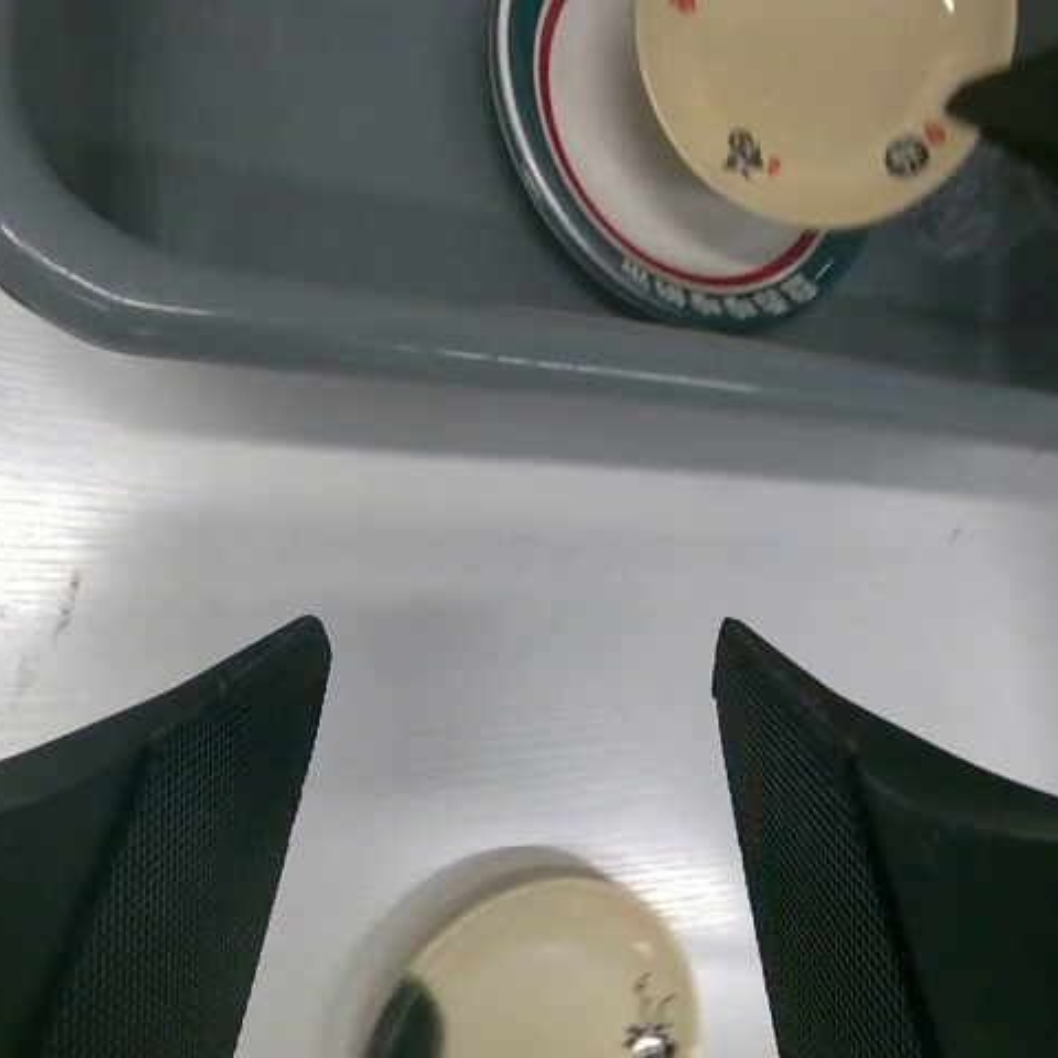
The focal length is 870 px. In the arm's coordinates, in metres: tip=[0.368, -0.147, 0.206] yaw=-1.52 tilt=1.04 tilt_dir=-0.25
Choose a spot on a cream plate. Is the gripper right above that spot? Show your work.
Cream plate: pixel (558, 968)
Going straight down, the gripper lands at: (300, 618)
Gap right in the image ≈ 0.111 m
Gap up in the image ≈ -0.147 m
Image right, in the arm's axes = (cos(yaw), sin(yaw)) = (cos(-1.52), sin(-1.52)) = (0.051, -0.999)
Image up, in the arm's axes = (-sin(yaw), cos(yaw)) = (0.999, 0.051)
Move = gap right · image right + gap up · image up = 0.111 · (0.051, -0.999) + (-0.147) · (0.999, 0.051) = (-0.141, -0.118) m
Goal = tip + move = (0.368, -0.147) + (-0.141, -0.118) = (0.227, -0.265) m
Length of the move = √((-0.141)² + (-0.118)²) = 0.184 m
Lined up (within 0.02 m)? 0.184 ≥ 0.02, so no
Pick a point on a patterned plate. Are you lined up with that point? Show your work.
Patterned plate: pixel (686, 254)
Going straight down, the gripper lands at: (300, 618)
Gap right in the image ≈ 0.153 m
Gap up in the image ≈ 0.159 m
Image right, in the arm's axes = (cos(yaw), sin(yaw)) = (cos(-1.52), sin(-1.52)) = (0.051, -0.999)
Image up, in the arm's axes = (-sin(yaw), cos(yaw)) = (0.999, 0.051)
Move = gap right · image right + gap up · image up = 0.153 · (0.051, -0.999) + 0.159 · (0.999, 0.051) = (0.167, -0.145) m
Goal = tip + move = (0.368, -0.147) + (0.167, -0.145) = (0.535, -0.292) m
Length of the move = √(0.167² + (-0.145)²) = 0.221 m
Lined up (within 0.02 m)? 0.221 ≥ 0.02, so no
